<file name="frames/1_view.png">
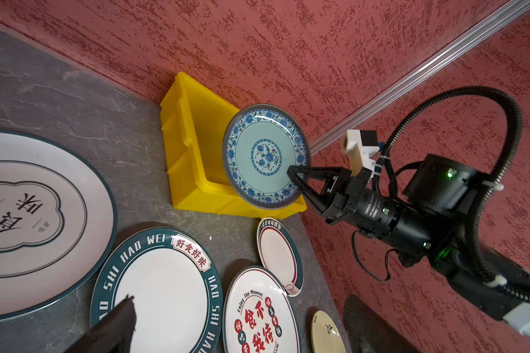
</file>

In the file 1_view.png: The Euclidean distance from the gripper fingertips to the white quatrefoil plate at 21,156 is 30.0 centimeters.
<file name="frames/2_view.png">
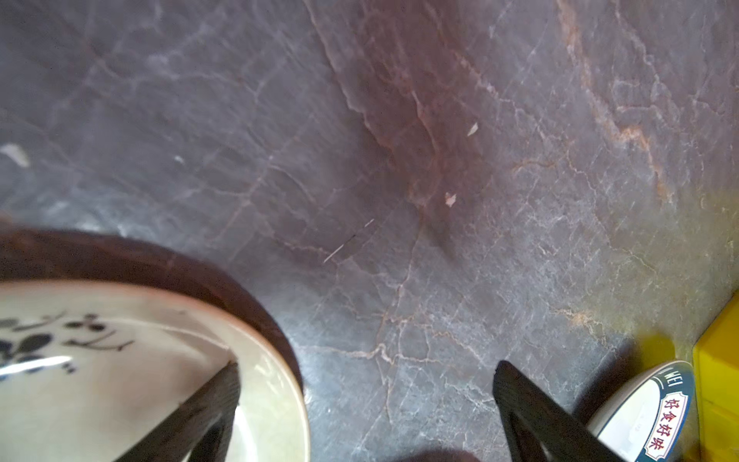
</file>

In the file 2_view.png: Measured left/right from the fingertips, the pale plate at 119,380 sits 7.9 centimeters left.
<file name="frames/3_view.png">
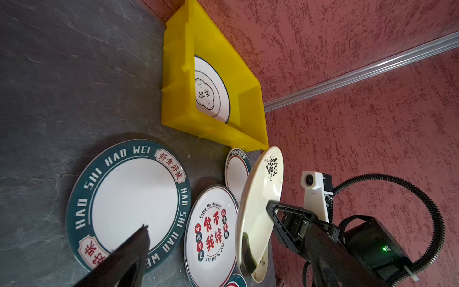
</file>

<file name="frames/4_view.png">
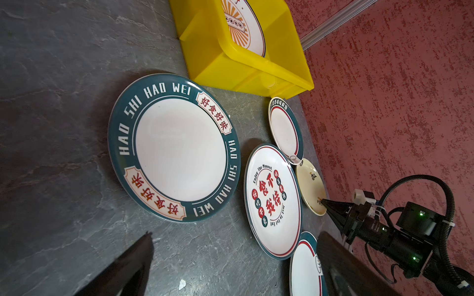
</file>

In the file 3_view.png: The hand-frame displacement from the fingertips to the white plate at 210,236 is 3.8 centimeters left, 25.6 centimeters down and 17.5 centimeters forward.
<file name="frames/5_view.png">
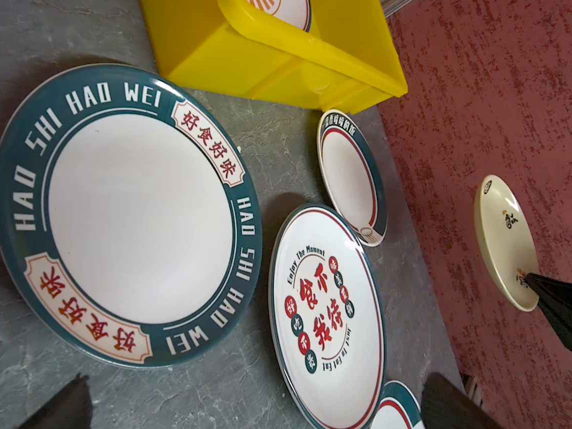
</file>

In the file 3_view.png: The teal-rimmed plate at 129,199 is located 20.6 centimeters from the end effector's fingertips.
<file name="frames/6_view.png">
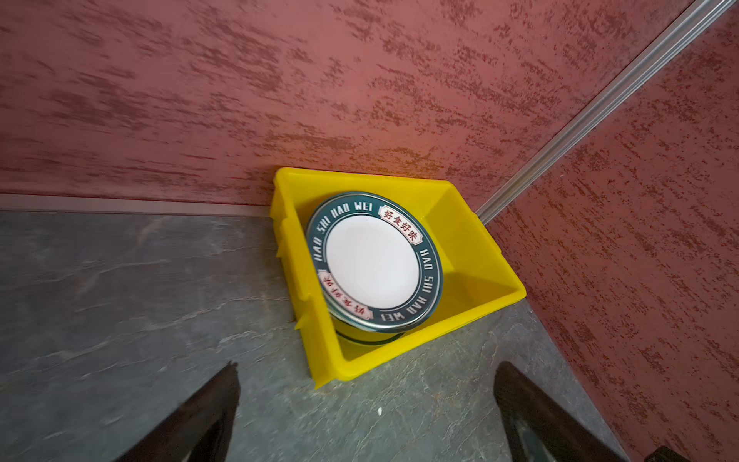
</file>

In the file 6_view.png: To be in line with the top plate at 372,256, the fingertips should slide 0.8 centimeters right.
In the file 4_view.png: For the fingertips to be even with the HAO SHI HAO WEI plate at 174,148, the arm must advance 12.8 centimeters.
